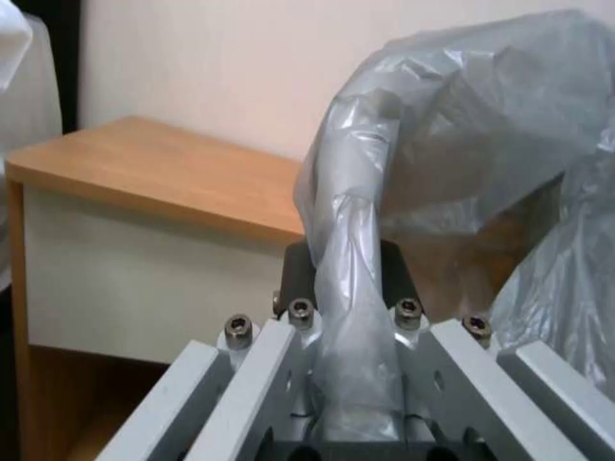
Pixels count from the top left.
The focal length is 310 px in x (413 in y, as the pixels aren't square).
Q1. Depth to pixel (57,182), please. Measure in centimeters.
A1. Seen from the camera, pixel (57,182) lies at a depth of 29.0 cm.

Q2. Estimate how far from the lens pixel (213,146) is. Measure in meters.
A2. The distance between the lens and pixel (213,146) is 0.558 m.

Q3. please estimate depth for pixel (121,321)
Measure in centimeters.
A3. Looking through the camera, pixel (121,321) is about 34.7 cm away.

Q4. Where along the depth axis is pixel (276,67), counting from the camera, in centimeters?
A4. From the lens, pixel (276,67) is about 60.9 cm away.

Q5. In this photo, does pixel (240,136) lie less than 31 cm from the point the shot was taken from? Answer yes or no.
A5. no

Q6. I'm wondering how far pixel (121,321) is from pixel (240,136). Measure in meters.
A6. Pixel (240,136) and pixel (121,321) sit about 0.366 m from each other.

